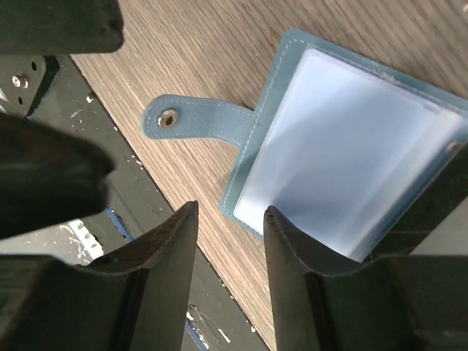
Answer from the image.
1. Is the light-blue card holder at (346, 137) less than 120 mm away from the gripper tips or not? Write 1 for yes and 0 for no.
1
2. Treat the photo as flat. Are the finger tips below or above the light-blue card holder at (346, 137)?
below
